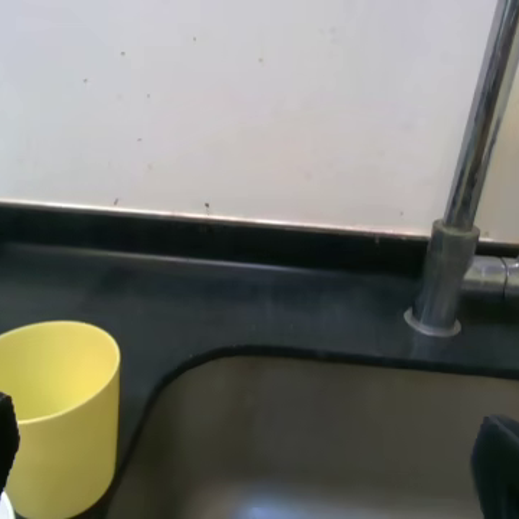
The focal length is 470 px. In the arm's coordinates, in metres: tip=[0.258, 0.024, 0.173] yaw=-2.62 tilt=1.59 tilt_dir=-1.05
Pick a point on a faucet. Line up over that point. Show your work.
Faucet: at (459, 273)
Going straight down, the gripper lands: below the picture
Error right in the picture ≈ 0.170 m
Error up in the picture ≈ 0.270 m
Picture right, in the arm's axes = (cos(yaw), sin(yaw)) = (cos(-2.62), sin(-2.62)) = (-0.867, -0.498)
Picture up, in the arm's axes = (-sin(yaw), cos(yaw)) = (0.498, -0.867)
Move = error right × picture right + error up × picture up = 0.170 × (-0.867, -0.498) + 0.270 × (0.498, -0.867) = (-0.013, -0.319) m
Goal = tip + move = (0.258, 0.024) + (-0.013, -0.319) = (0.245, -0.295) m
Distance to move = √((-0.013)² + (-0.319)²) = 0.319 m
Lined up already (within 0.02 m)? 0.319 ≥ 0.02, so no
